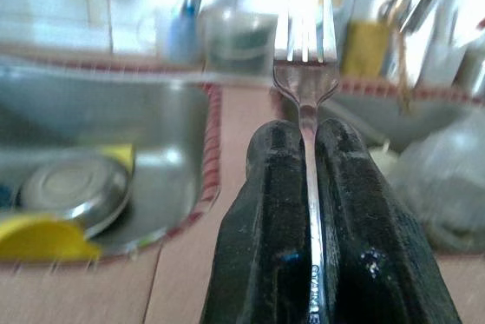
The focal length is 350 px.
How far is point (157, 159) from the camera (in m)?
0.521
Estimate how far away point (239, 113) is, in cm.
40.7
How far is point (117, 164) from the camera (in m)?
0.467
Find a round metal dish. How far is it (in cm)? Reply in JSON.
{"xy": [83, 189], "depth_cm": 42.4}
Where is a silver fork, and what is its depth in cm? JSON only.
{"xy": [305, 63], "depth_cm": 13.2}
